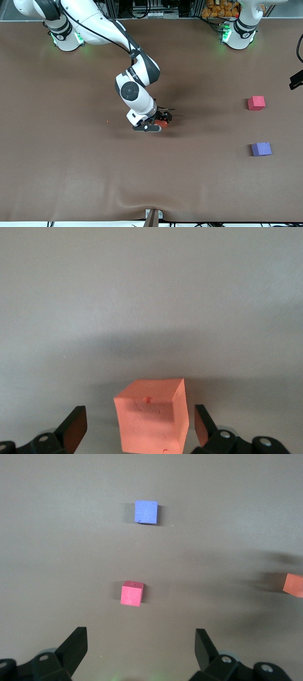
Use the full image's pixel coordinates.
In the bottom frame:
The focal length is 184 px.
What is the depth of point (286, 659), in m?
0.641
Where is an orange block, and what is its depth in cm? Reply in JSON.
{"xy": [293, 584], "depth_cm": 55.0}
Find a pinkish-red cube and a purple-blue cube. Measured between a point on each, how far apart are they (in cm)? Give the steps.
Pinkish-red cube: pixel (131, 593), depth ≈ 55.6 cm
Purple-blue cube: pixel (146, 512), depth ≈ 50.6 cm
Gap across the image ≈ 23.7 cm
Depth gap = 55.6 - 50.6 = 5.0 cm
Total distance = √(gap across the image² + depth gap²) = √(23.7² + 5.0²) = 24.2 cm
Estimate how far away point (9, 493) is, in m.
0.564
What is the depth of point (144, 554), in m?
0.587
